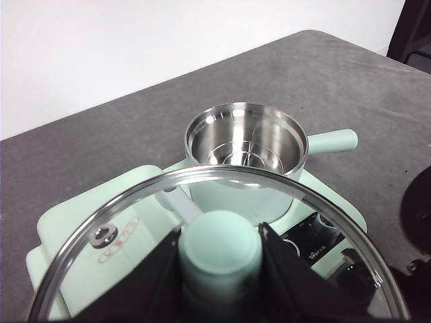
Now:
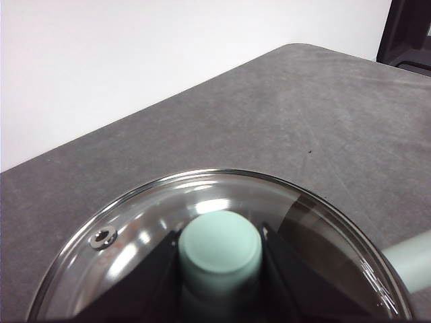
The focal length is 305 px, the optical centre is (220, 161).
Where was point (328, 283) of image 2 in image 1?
on the gripper
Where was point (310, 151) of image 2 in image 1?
[302, 107]
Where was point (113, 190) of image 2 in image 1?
[175, 118]
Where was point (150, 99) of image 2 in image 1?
[197, 64]
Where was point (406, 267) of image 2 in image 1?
[317, 141]
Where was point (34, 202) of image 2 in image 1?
[129, 120]
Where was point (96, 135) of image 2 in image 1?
[161, 85]
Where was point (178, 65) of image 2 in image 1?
[219, 41]
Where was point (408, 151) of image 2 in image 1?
[367, 112]
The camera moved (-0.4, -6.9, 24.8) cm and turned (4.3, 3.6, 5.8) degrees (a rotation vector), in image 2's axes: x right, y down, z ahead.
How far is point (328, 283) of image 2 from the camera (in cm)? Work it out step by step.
Match in image 1: it moves with the camera, so can't triangulate
Estimated depth ≈ 7.7 cm
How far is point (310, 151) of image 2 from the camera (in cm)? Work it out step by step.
Match in image 1: (302, 107)
Lens distortion: small
With the camera's turn undone = (302, 107) rotated by (-4.3, -3.6, -5.8) degrees = (276, 124)
Parallax in x = 276 − 310 = -34 px
Pixels from centre = 276 − 220 = 56 px
Depth = (focal length × move right − pixels from centre × move ahead) / parallax = (305 × (-0.4) − 56 × 24.8) / (-34) = (-122 − 1388.8) / (-34) = -1510.8 / (-34) = 44.4 cm
